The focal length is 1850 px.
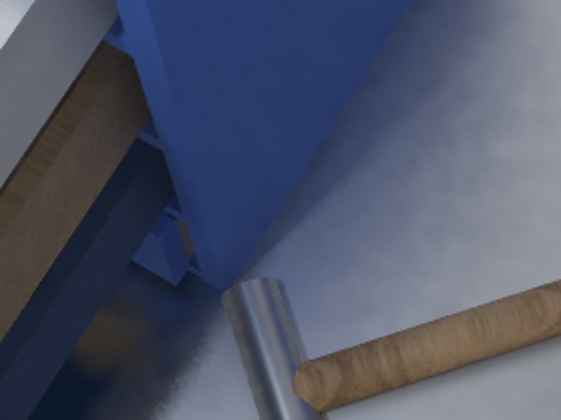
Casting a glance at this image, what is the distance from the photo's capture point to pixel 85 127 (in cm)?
63.4

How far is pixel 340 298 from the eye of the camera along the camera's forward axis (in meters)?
0.893

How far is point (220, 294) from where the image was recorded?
0.896m

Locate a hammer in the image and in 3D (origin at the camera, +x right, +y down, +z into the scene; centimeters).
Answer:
(467,336), at (8.7, 5.9, 86.0)

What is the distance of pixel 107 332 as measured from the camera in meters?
0.893

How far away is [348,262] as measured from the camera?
35.36 inches

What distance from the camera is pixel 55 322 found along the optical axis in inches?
28.71

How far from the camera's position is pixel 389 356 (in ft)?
2.816
